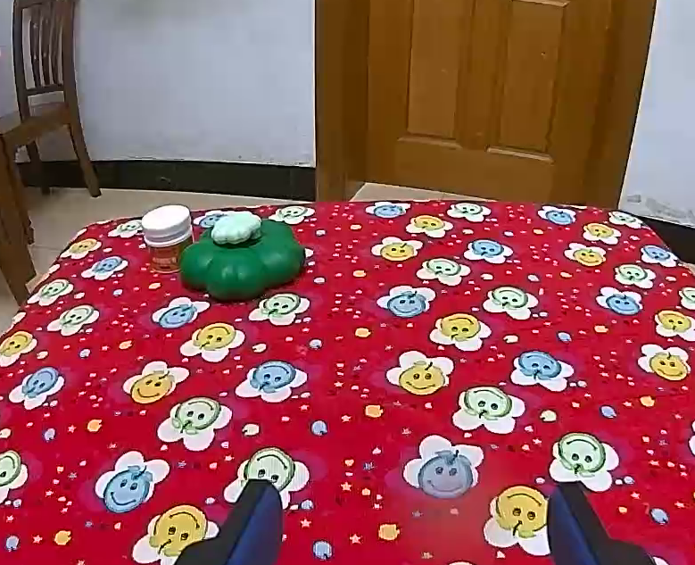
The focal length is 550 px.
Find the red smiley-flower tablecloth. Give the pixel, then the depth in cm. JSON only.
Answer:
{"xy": [427, 330], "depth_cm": 34.8}

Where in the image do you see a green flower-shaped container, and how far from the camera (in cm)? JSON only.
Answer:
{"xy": [241, 258], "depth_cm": 39.2}

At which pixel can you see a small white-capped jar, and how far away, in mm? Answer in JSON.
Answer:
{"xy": [166, 236], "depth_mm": 412}

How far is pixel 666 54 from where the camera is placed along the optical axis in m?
1.264

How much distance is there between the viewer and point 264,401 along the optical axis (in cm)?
29.9

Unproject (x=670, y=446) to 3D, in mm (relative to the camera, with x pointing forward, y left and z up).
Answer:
(250, -173, -86)

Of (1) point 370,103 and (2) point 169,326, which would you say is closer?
(2) point 169,326

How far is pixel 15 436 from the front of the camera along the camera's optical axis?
10.87 inches

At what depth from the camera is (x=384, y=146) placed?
1931mm

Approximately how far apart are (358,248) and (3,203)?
1.383m

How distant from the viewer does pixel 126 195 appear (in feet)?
6.730

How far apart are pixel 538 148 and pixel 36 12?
78.22 inches

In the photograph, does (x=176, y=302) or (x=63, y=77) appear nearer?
(x=176, y=302)

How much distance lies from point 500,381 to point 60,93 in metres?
2.199

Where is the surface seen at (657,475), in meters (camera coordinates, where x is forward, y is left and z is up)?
(0.235, -0.157, -0.096)

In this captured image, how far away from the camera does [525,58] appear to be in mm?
1606

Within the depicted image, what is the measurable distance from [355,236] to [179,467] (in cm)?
25.3

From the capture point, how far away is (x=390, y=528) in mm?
224

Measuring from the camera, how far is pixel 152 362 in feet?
1.082

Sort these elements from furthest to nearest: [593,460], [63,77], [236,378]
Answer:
[63,77] → [236,378] → [593,460]
